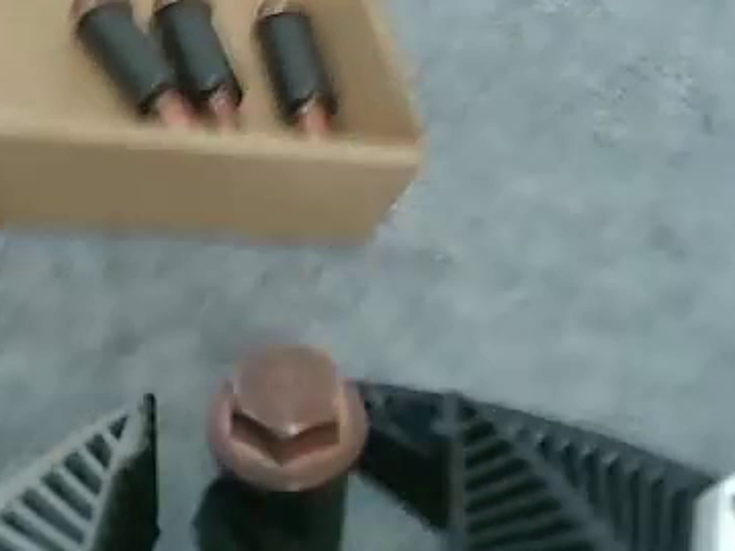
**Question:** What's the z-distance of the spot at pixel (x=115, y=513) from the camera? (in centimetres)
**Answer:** 10.0 centimetres.

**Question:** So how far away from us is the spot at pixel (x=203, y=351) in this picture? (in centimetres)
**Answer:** 22.6 centimetres.

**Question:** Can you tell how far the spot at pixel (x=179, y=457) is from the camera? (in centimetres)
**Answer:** 20.9 centimetres.

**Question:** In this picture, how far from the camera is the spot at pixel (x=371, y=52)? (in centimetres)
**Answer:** 27.0 centimetres.

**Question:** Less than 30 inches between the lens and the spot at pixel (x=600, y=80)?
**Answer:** Yes.

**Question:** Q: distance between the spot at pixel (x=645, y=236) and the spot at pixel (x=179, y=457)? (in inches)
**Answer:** 7.2 inches.

